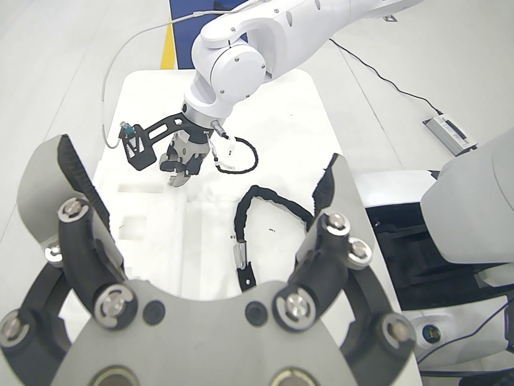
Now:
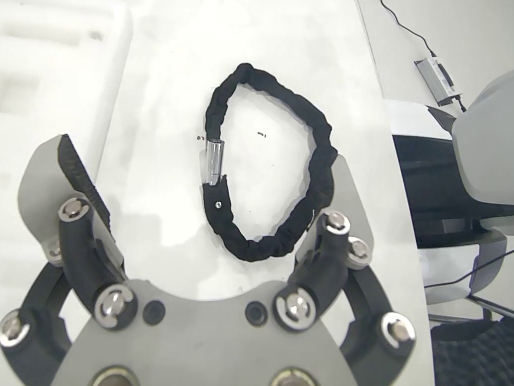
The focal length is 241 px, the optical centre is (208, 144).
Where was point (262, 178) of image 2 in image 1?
[275, 261]
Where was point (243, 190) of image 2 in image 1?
[263, 270]
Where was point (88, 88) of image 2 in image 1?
[167, 215]
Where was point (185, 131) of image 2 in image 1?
[223, 234]
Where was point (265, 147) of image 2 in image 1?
[275, 239]
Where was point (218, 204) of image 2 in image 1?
[247, 281]
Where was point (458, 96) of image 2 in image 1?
[474, 146]
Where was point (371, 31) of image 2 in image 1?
[374, 103]
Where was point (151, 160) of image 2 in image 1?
[204, 255]
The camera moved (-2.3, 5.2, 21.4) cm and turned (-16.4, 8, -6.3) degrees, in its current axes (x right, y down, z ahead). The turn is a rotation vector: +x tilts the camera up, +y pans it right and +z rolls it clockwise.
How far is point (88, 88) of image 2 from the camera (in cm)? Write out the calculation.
Same point in image 1: (167, 215)
Lens distortion: small
With the camera's turn undone = (167, 215) rotated by (16.4, -8, 6.3) degrees = (130, 139)
Shift in y = 139 - 88 = 51 px
Pixels from centre = 139 - 144 = -5 px
Depth = (focal length · move down - pixels from centre · move ahead) / shift = (241 · 5.2 - (-5) · 21.4) / 51 = (1253.2 - (-107)) / 51 = 1360.2 / 51 = 26.7 cm
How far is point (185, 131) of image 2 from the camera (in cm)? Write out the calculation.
Same point in image 1: (223, 234)
Lens distortion: small
With the camera's turn undone = (223, 234) rotated by (16.4, -8, 6.3) degrees = (184, 161)
Shift in y = 161 - 131 = 30 px
Pixels from centre = 161 - 144 = 17 px
Depth = (focal length · move down - pixels from centre · move ahead) / shift = (241 · 5.2 - 17 · 21.4) / 30 = (1253.2 - 363.8) / 30 = 889.4 / 30 = 29.6 cm
